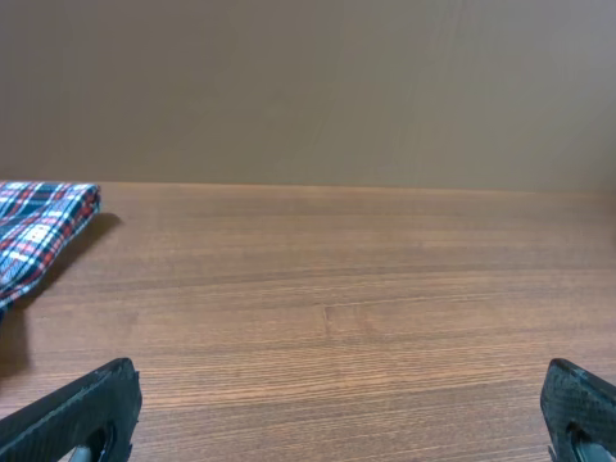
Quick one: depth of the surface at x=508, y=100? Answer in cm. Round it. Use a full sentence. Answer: In this image, the depth of the surface at x=508, y=100 is roughly 60 cm.
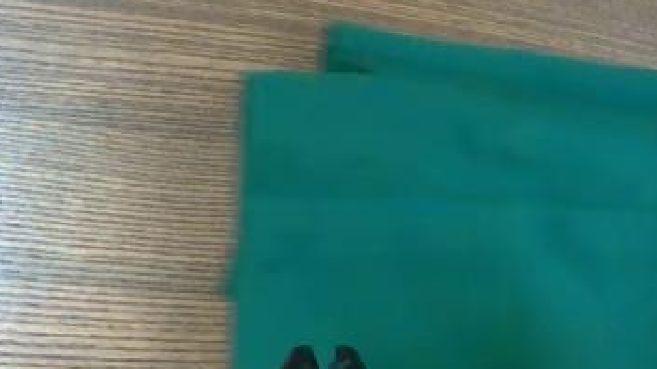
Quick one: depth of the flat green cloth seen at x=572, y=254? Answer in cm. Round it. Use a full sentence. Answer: In this image, the depth of the flat green cloth seen at x=572, y=254 is roughly 24 cm.
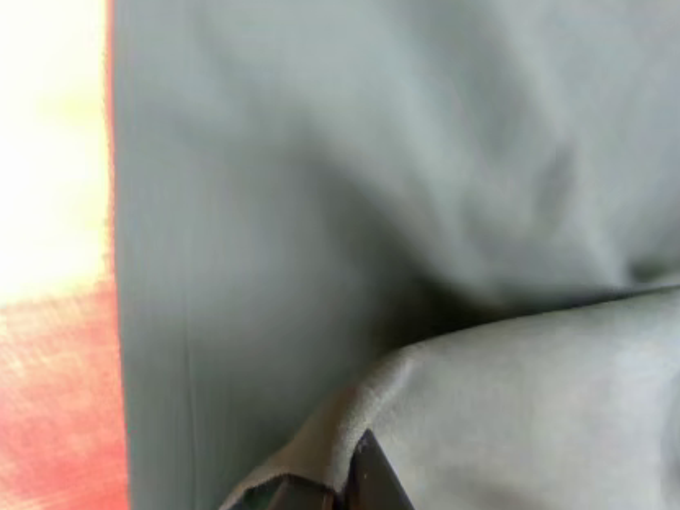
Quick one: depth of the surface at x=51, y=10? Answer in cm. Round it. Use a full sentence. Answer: In this image, the depth of the surface at x=51, y=10 is roughly 14 cm.
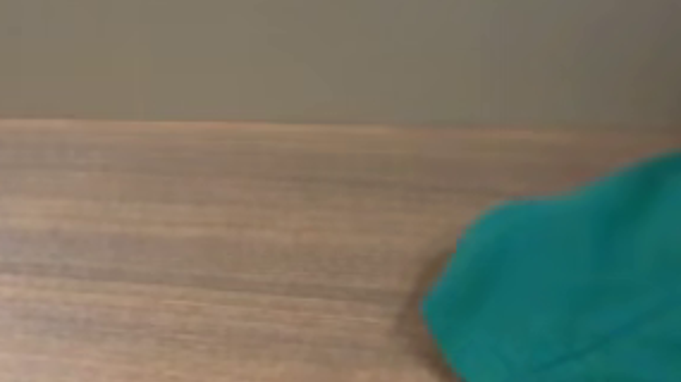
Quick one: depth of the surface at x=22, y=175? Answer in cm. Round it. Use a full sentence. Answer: In this image, the depth of the surface at x=22, y=175 is roughly 55 cm.
